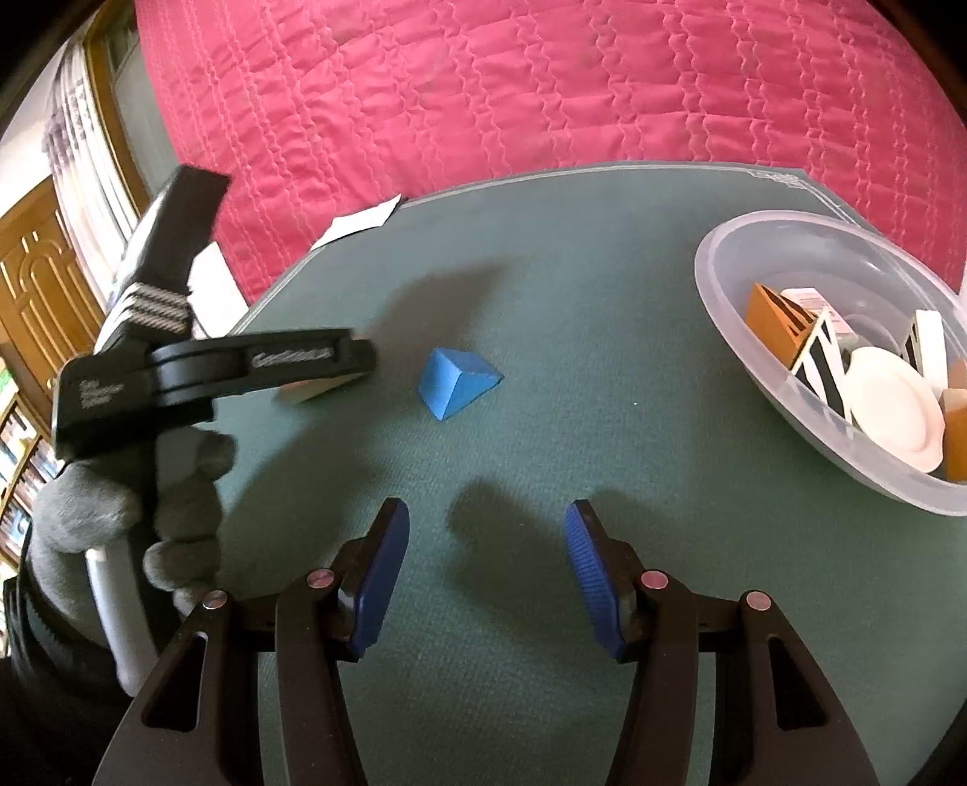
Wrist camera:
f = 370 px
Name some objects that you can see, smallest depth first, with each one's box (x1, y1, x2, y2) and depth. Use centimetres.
orange striped block: [745, 284, 817, 368]; 10.9 cm
blue triangular block: [418, 348, 503, 420]; 17.7 cm
white paper: [311, 195, 401, 250]; 53.5 cm

